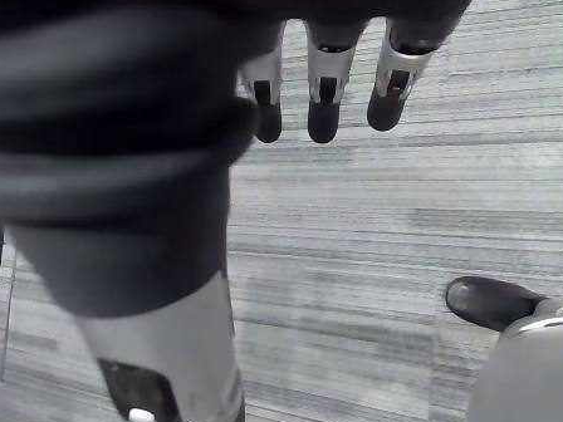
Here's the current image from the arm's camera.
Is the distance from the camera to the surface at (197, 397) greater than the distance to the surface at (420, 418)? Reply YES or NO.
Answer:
NO.
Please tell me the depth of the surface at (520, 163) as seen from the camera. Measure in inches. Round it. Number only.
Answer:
23
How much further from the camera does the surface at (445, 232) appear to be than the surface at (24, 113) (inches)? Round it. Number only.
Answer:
22
